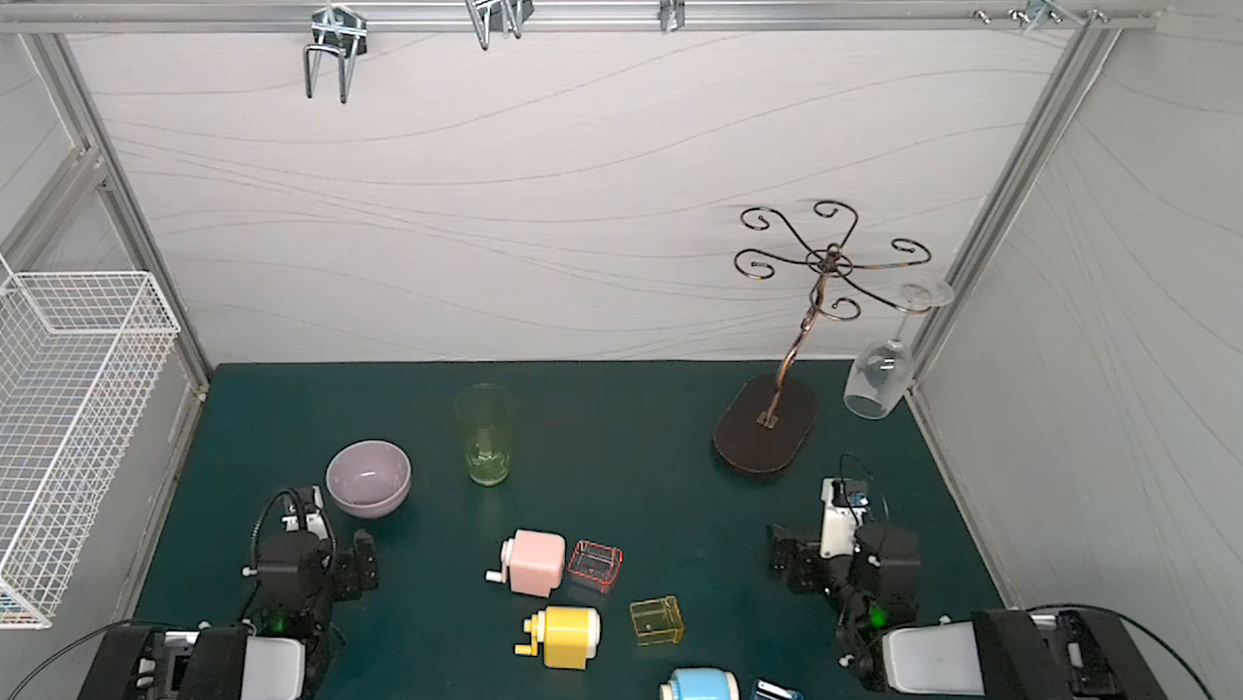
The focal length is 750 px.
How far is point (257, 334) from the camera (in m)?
1.221
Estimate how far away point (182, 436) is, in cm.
120.8
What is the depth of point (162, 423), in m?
1.193
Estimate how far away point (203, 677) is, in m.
0.490
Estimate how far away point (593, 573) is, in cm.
99.4
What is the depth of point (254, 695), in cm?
59.7
